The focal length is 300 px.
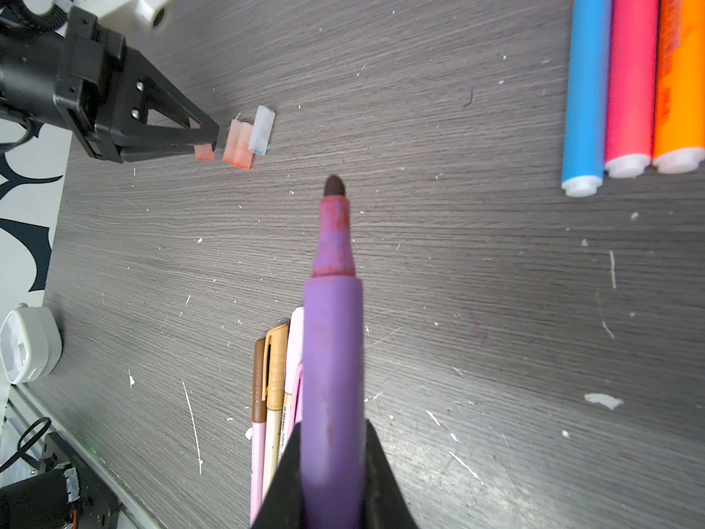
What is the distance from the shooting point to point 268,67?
0.277 metres

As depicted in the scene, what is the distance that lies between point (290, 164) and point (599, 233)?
0.688ft

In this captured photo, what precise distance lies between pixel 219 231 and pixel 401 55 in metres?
0.209

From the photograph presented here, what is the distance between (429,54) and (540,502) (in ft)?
0.821

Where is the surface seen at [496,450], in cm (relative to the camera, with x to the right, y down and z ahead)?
(7.5, 9.2, 16.0)

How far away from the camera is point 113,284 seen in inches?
14.42

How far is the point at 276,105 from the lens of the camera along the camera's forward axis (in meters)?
0.266

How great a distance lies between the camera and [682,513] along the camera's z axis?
0.426 feet

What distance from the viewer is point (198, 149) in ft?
0.857

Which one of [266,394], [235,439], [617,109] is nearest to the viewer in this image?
[617,109]

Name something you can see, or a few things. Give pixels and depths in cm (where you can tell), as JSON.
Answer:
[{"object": "purple marker pen", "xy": [334, 321]}, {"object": "red-pink marker", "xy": [631, 83], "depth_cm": 14.2}, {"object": "blue marker", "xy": [585, 91], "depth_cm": 15.2}, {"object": "orange marker", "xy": [680, 77], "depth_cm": 13.5}]

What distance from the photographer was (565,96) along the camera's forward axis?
16.7 centimetres

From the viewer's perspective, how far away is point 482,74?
187 millimetres

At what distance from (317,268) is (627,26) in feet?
0.612

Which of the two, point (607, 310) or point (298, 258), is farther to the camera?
point (298, 258)

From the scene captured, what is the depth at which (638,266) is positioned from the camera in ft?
0.476

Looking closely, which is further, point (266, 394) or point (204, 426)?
point (204, 426)

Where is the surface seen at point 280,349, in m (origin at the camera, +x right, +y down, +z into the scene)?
(-0.055, 0.060, 0.219)
